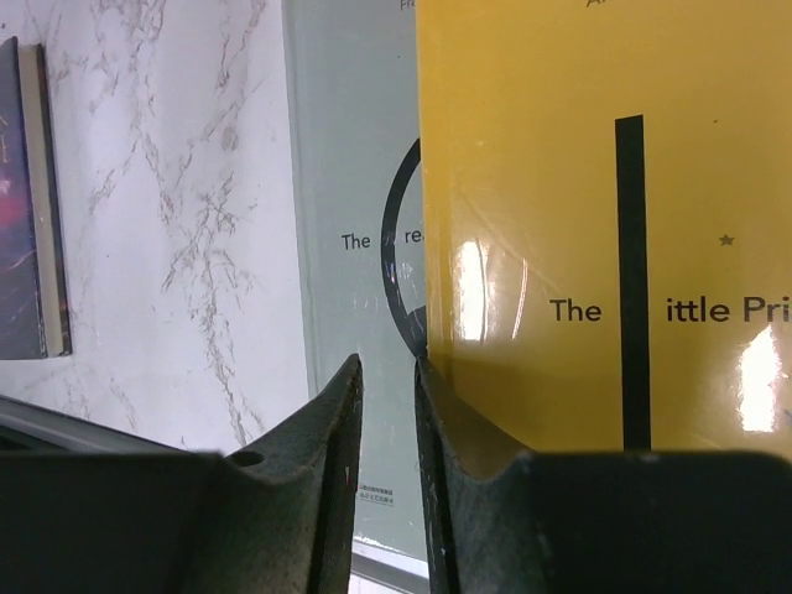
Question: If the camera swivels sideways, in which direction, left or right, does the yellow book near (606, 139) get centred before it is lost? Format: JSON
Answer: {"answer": "right"}

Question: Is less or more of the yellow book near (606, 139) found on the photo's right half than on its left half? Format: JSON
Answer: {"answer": "more"}

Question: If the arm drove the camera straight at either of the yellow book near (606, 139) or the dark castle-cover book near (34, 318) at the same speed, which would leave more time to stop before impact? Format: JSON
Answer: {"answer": "the dark castle-cover book"}

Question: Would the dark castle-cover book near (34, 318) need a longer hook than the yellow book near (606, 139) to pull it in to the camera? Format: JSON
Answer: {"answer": "yes"}

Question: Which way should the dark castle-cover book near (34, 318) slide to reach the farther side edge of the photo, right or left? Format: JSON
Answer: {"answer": "right"}

